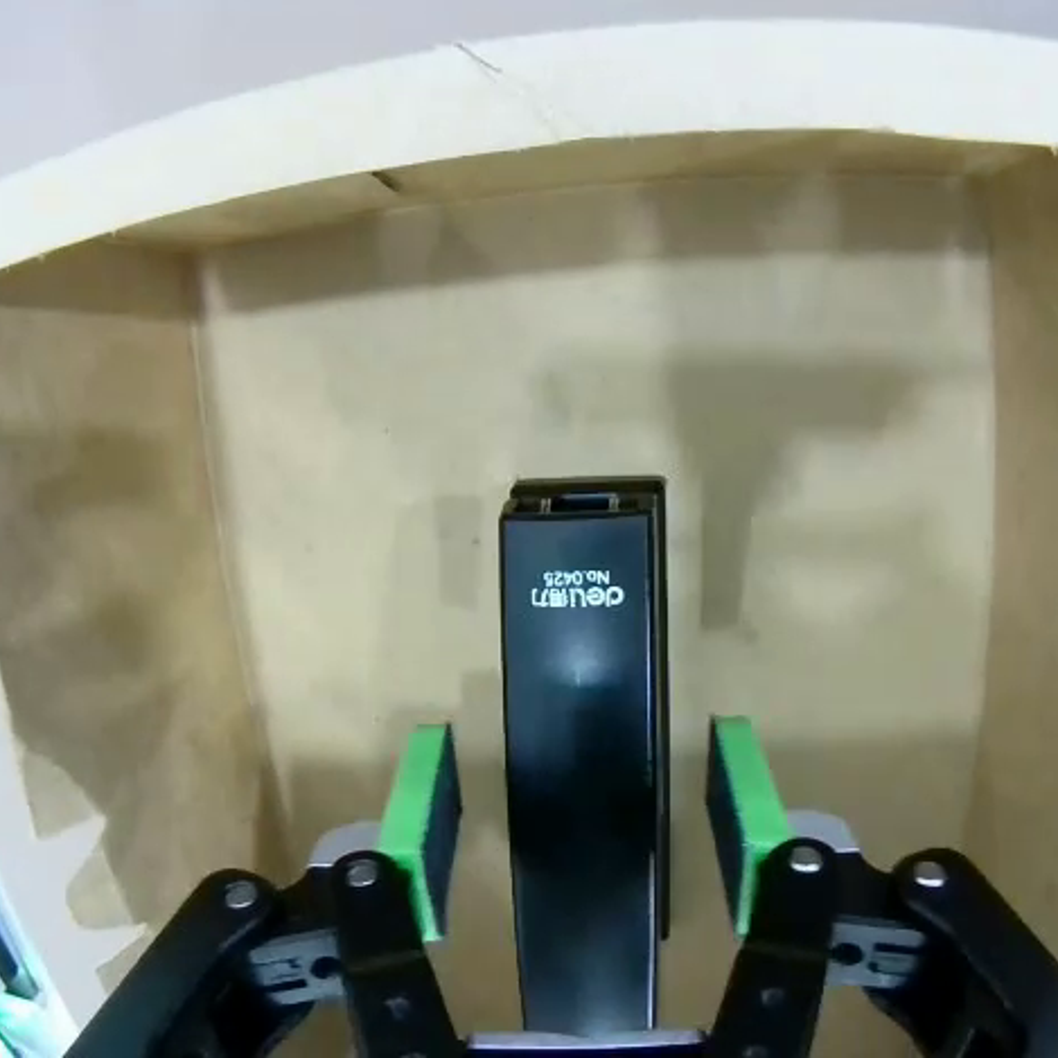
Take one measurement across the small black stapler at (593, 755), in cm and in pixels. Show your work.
Actual span ~ 2.6 cm
Edge pixels: (505, 757), (667, 754)
Span in pixels = sqrt((667 - 505)**2 + (757 - 754)**2) = 162 px
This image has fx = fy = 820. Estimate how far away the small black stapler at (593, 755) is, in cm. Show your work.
Distance from the camera = focal length * actual span / span in pixels = 820 * 2.6 / 162 = 13.2 cm
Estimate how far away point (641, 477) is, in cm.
17.0
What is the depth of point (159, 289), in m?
0.155
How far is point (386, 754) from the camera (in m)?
0.194
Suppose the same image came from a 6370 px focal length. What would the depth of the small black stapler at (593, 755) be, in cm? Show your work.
Distance from the camera = focal length * actual span / span in pixels = 6370 * 2.6 / 162 = 102.2 cm
